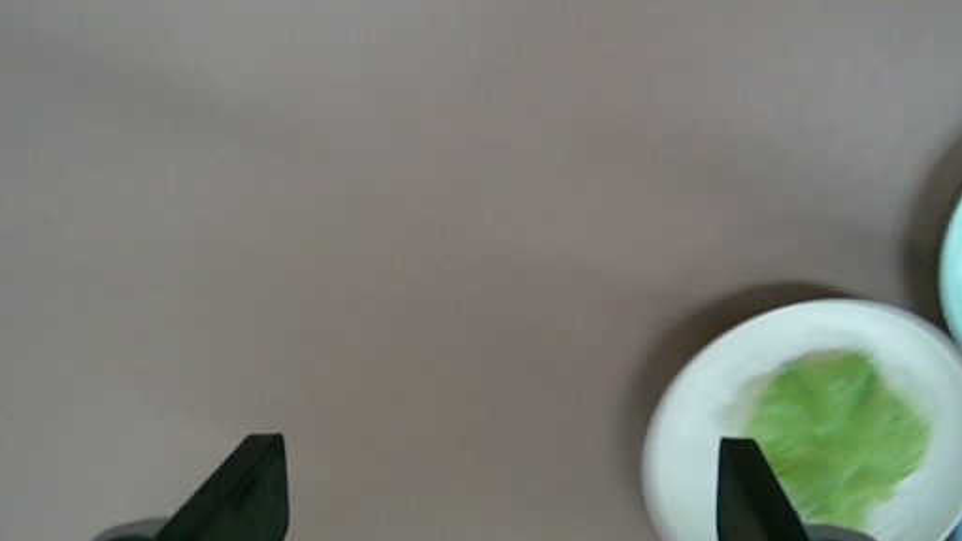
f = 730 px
[request] how far forward must the claw go to be level with the lettuce located at column 842, row 438
Report lengths in centimeters.
[reply] 30.7 cm
[request] Where's the lettuce located at column 842, row 438 relative to the claw, left or right?
[reply] right
